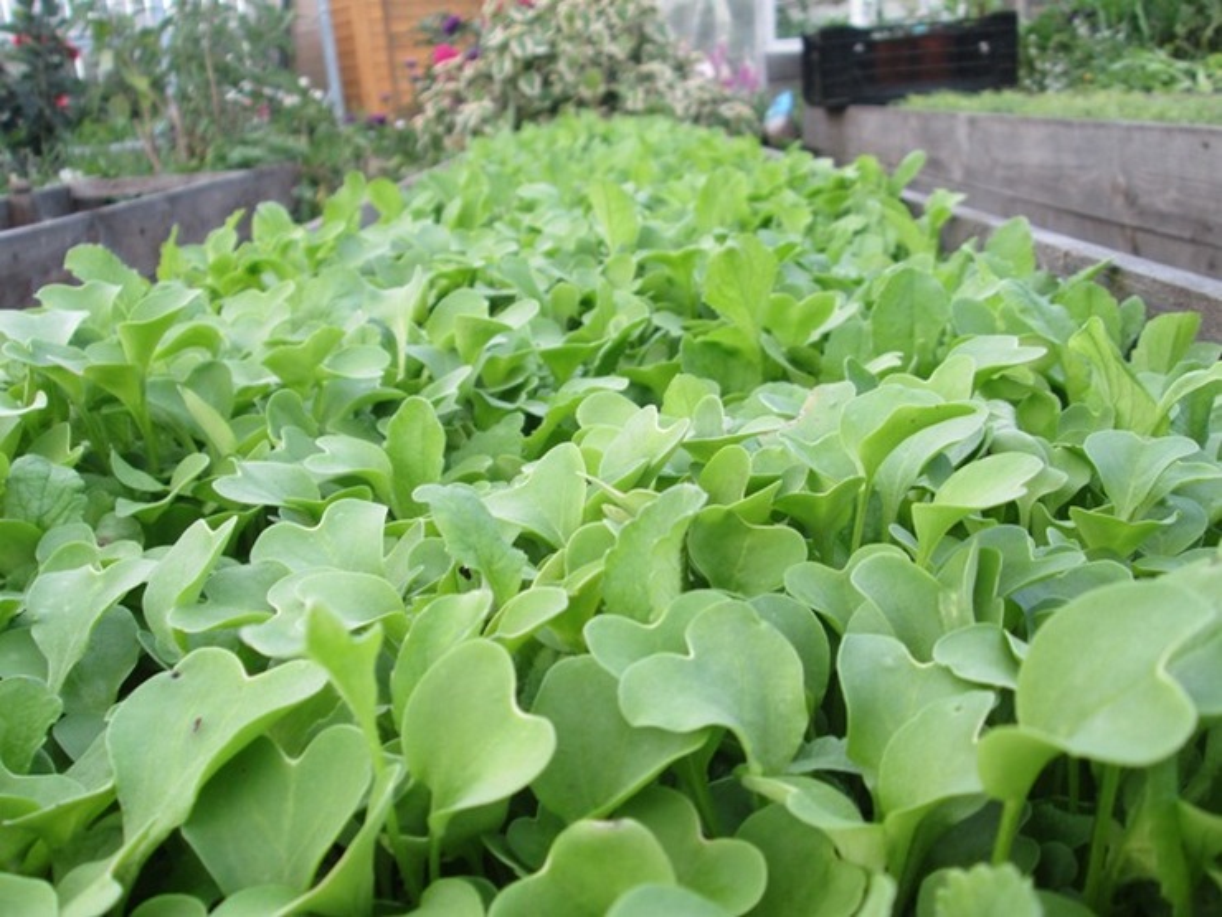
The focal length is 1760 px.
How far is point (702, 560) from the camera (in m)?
1.213
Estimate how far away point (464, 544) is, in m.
1.171
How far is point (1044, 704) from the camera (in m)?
1.021
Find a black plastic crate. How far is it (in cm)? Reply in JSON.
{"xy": [909, 60], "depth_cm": 456.8}
